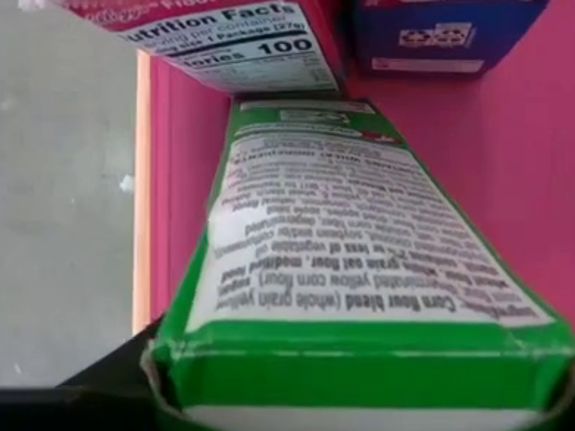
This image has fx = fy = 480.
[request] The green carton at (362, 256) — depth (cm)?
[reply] 6.4
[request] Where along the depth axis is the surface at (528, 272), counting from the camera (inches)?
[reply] 6.6
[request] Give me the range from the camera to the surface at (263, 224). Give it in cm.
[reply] 6.9
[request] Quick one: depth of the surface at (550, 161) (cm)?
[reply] 16.5
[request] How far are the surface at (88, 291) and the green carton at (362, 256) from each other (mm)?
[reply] 1132
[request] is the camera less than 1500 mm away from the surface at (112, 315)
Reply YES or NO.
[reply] YES
